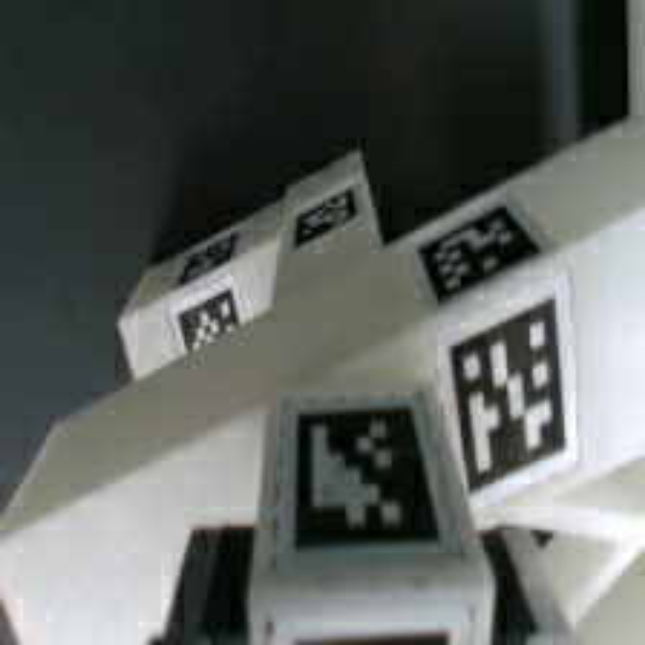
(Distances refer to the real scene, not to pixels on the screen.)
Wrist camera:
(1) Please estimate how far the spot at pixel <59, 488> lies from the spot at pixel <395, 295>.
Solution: approximately 7.8 cm
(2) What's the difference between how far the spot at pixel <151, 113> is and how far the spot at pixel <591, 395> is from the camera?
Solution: approximately 7.5 cm
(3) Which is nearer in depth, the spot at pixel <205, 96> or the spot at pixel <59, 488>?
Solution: the spot at pixel <59, 488>
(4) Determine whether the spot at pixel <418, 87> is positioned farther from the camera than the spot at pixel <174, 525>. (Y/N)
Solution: Y
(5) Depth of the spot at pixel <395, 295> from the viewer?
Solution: approximately 10.2 cm
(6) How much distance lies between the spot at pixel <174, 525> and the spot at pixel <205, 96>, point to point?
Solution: approximately 10.4 cm
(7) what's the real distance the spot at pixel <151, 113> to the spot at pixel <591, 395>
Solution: approximately 15.4 cm
